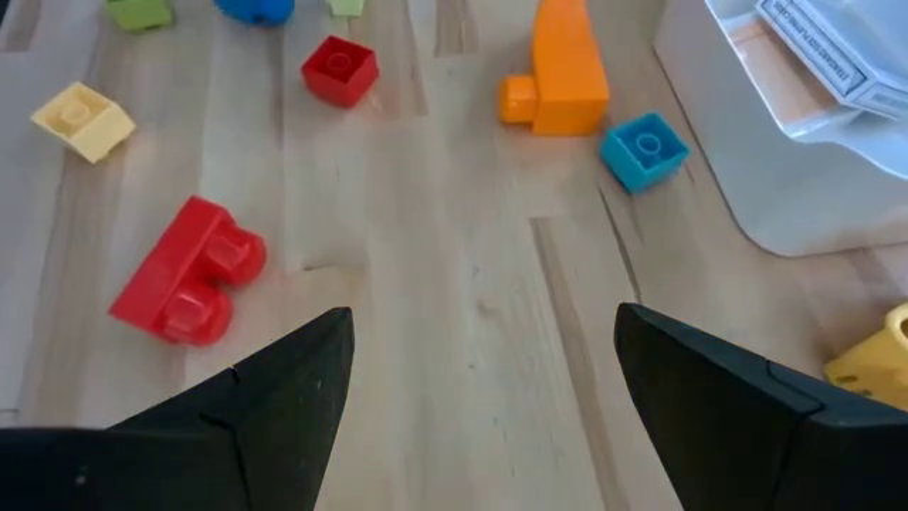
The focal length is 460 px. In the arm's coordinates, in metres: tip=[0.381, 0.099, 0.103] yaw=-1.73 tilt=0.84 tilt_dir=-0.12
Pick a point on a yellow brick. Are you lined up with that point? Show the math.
Yellow brick: at (80, 115)
Spot straight below the gripper: (486, 408)
Error right in the image ≈ -0.218 m
Error up in the image ≈ 0.147 m
Image right, in the arm's axes = (cos(yaw), sin(yaw)) = (cos(-1.73), sin(-1.73)) = (-0.159, -0.987)
Image up, in the arm's axes = (-sin(yaw), cos(yaw)) = (0.987, -0.159)
Move = error right × image right + error up × image up = -0.218 × (-0.159, -0.987) + 0.147 × (0.987, -0.159) = (0.180, 0.192) m
New position = tip + move = (0.381, 0.099) + (0.180, 0.192) = (0.561, 0.291) m
Length of the move = √(0.180² + 0.192²) = 0.263 m
Lined up (within 0.02 m)? 0.263 ≥ 0.02, so no
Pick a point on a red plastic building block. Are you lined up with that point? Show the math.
Red plastic building block: at (172, 303)
Spot straight below the gripper: (486, 408)
Error right in the image ≈ -0.135 m
Error up in the image ≈ 0.038 m
Image right, in the arm's axes = (cos(yaw), sin(yaw)) = (cos(-1.73), sin(-1.73)) = (-0.159, -0.987)
Image up, in the arm's axes = (-sin(yaw), cos(yaw)) = (0.987, -0.159)
Move = error right × image right + error up × image up = -0.135 × (-0.159, -0.987) + 0.038 × (0.987, -0.159) = (0.059, 0.127) m
New position = tip + move = (0.381, 0.099) + (0.059, 0.127) = (0.440, 0.226) m
Length of the move = √(0.059² + 0.127²) = 0.140 m
Lined up (within 0.02 m)? 0.140 ≥ 0.02, so no
